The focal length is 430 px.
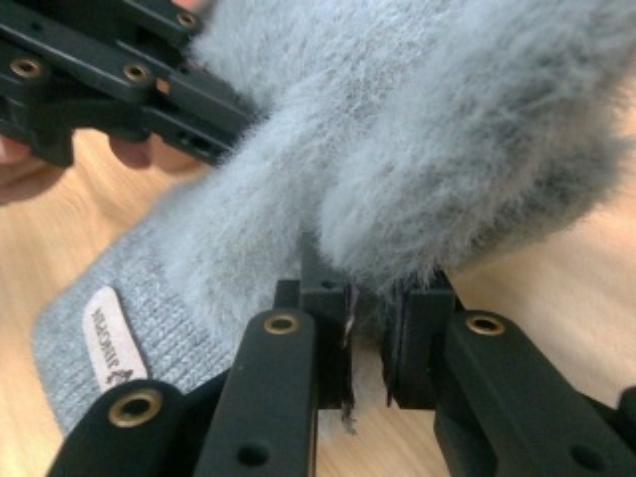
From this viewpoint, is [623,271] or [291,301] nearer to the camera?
[291,301]

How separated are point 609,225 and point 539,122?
0.550 feet

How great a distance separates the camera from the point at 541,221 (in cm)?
9.3

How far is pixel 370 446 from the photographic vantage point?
18.3cm

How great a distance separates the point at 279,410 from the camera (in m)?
0.052

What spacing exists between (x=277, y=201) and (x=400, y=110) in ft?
0.109

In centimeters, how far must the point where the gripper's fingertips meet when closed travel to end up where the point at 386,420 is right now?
10.6

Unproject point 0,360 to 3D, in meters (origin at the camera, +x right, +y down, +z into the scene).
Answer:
(-0.199, 0.077, 0.268)

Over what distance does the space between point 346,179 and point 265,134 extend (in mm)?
24

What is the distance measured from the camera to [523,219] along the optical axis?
9.2 cm

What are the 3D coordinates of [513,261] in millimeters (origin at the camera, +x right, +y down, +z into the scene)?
(93, 11, 206)

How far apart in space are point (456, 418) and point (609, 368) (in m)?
0.138

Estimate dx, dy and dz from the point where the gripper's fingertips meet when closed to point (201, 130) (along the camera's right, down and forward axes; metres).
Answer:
(-0.041, -0.037, 0.009)

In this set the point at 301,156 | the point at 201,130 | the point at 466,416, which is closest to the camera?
the point at 466,416

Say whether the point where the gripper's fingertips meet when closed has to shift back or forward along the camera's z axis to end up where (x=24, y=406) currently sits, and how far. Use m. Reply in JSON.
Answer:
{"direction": "forward", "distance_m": 0.132}

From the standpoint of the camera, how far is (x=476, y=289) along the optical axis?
0.205 m

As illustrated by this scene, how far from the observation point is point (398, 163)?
0.075 m

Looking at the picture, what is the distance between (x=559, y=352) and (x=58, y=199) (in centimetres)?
35.0

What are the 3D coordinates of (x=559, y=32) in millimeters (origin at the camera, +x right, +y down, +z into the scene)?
(36, -31, 64)

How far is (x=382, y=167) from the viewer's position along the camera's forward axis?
0.254 ft

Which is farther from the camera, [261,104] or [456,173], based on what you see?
[261,104]

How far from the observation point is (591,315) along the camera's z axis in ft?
0.602

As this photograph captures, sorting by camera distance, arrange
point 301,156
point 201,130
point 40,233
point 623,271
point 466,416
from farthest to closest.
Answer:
point 40,233 > point 623,271 > point 201,130 > point 301,156 > point 466,416

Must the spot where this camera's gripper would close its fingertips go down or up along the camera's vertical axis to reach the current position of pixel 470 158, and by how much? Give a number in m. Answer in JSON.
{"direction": "up", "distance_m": 0.020}

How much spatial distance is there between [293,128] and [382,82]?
0.020 m

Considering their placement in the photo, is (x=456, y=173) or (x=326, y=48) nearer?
(x=456, y=173)

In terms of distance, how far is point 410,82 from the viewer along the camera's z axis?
0.266 ft
